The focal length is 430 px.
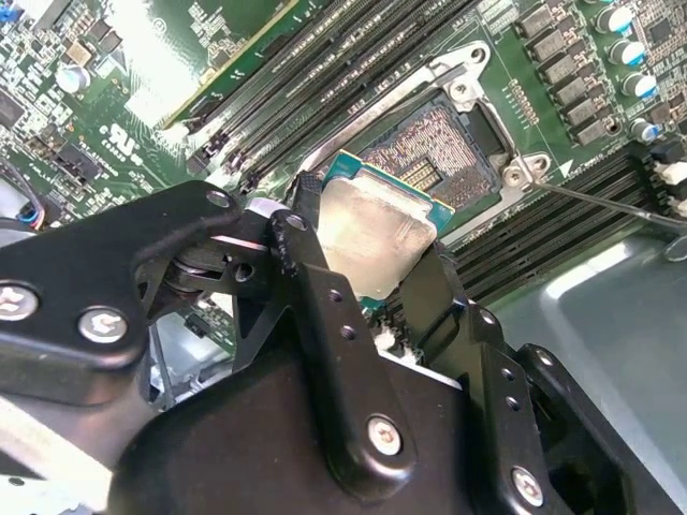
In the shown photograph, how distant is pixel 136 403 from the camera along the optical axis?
6.2 cm

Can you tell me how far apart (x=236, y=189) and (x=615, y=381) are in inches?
6.76

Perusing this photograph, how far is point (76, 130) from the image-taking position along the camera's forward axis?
0.176 meters

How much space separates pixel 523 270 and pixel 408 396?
6.18 inches

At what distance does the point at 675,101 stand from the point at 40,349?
0.224 meters

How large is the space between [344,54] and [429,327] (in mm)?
106

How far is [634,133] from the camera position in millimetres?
176

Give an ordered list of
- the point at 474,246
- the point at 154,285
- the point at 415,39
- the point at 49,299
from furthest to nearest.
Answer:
the point at 474,246
the point at 415,39
the point at 154,285
the point at 49,299

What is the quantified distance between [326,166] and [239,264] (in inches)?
3.52

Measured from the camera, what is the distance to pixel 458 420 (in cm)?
8.2

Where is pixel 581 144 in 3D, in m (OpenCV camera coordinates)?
(0.099, -0.046, 0.175)

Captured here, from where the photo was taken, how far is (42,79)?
16.5 cm

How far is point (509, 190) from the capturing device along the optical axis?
0.625 feet

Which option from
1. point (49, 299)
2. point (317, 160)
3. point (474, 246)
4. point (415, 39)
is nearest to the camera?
point (49, 299)

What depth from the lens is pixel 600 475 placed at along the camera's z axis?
3.41 inches

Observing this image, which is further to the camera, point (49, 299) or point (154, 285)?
point (154, 285)

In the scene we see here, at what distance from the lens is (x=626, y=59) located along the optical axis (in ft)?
0.511

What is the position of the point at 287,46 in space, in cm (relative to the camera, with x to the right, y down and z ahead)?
(-2.0, -7.7, 15.7)

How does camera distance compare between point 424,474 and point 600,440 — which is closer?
point 424,474

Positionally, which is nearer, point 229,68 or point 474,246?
point 229,68

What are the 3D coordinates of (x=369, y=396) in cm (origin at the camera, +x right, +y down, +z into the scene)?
(0.4, 2.2, 6.7)

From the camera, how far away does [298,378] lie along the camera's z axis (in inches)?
2.85
